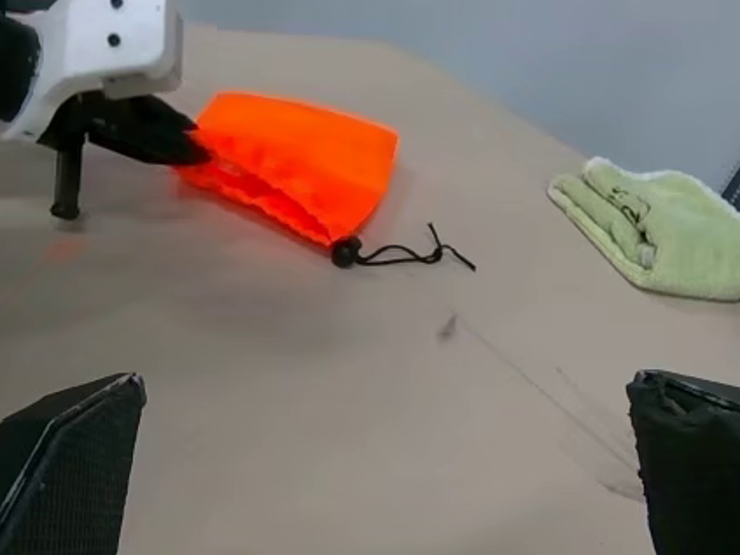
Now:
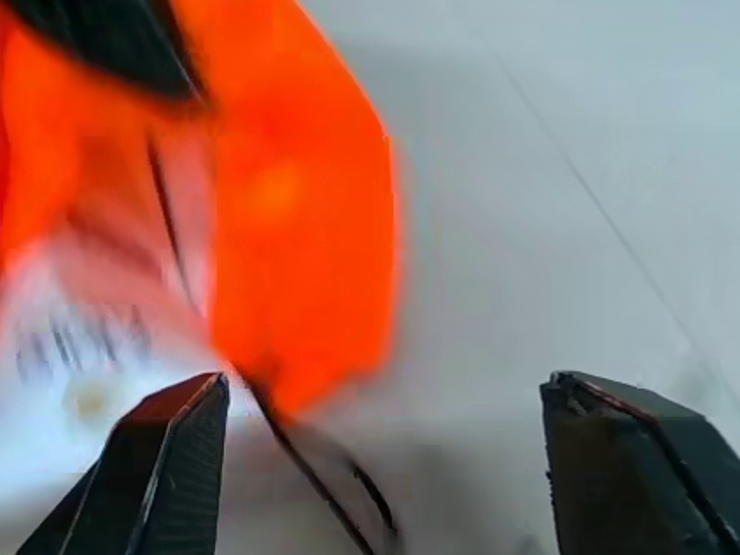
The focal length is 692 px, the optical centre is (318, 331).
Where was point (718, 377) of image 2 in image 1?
[448, 316]
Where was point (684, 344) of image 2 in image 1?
[426, 302]
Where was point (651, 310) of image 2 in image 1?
[404, 289]
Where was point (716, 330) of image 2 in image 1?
[443, 294]
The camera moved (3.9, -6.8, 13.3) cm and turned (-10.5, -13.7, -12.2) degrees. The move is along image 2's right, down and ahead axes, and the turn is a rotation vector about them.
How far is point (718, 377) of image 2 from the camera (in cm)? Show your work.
In image 1: (448, 316)
Lens distortion: small
With the camera's turn undone = (448, 316) rotated by (10.5, 13.7, 12.2) degrees = (649, 231)
Shift in y = 231 - 377 = -146 px
Pixels from centre = 231 - 331 = -100 px
Depth = (focal length * move down - pixels from centre * move ahead) / shift = (692 * (-6.8) - (-100) * 13.3) / (-146) = (-4705.6 - (-1330)) / (-146) = -3375.6 / (-146) = 23.1 cm
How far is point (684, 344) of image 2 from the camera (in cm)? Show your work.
In image 1: (426, 302)
Lens distortion: small
With the camera's turn undone = (426, 302) rotated by (10.5, 13.7, 12.2) degrees = (628, 211)
Shift in y = 211 - 344 = -133 px
Pixels from centre = 211 - 331 = -120 px
Depth = (focal length * move down - pixels from centre * move ahead) / shift = (692 * (-6.8) - (-120) * 13.3) / (-133) = (-4705.6 - (-1596)) / (-133) = -3109.6 / (-133) = 23.4 cm
